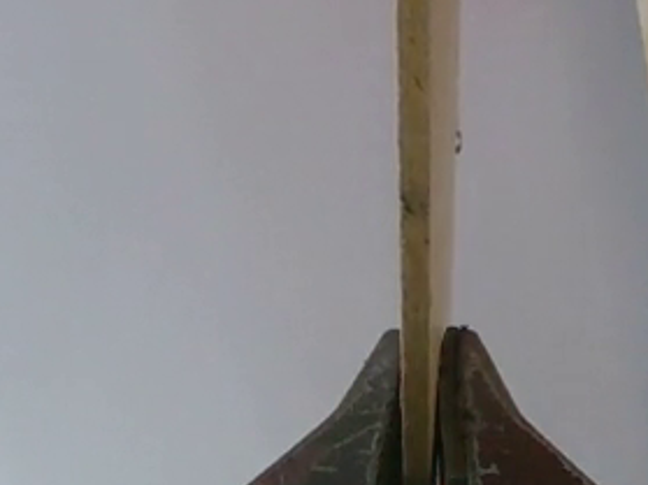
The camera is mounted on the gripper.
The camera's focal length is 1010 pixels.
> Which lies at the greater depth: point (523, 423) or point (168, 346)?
Point (168, 346) is the more distant one.
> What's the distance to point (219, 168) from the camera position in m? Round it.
It's 0.66m away.
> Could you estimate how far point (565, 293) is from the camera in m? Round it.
Close to 0.69m.
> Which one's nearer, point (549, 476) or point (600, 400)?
Should be point (549, 476).
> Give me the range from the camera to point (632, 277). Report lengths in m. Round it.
0.69m from the camera.
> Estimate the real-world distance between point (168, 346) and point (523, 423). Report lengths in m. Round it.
Around 0.60m, point to point.
